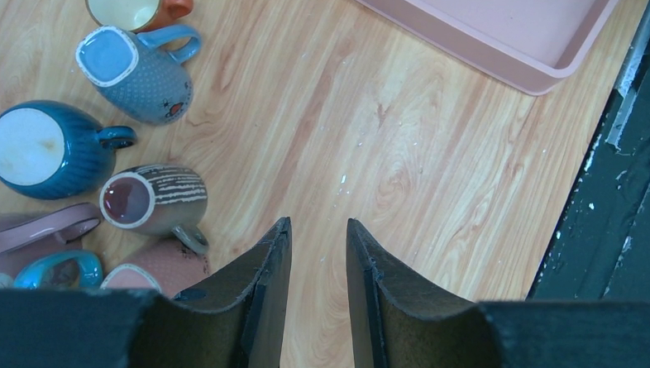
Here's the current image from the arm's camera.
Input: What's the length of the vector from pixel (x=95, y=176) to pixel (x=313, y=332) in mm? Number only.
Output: 247
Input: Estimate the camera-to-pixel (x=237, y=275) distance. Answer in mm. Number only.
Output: 87
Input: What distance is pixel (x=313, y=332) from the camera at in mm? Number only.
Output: 344
